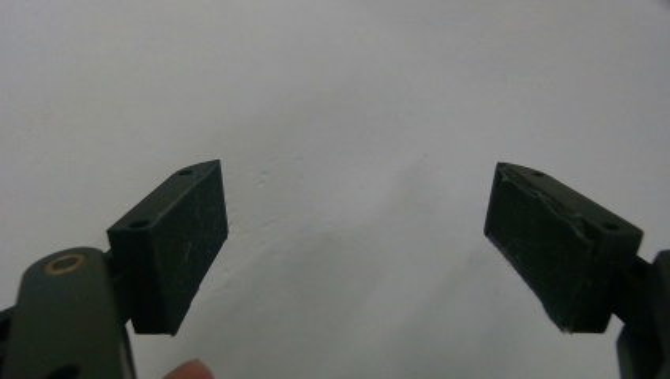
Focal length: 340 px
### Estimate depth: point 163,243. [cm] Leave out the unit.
7

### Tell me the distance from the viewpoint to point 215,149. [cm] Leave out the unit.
16

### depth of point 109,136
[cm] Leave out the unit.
16

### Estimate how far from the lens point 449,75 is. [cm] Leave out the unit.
18

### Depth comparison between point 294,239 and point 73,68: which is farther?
point 73,68

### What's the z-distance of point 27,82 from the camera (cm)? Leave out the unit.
17

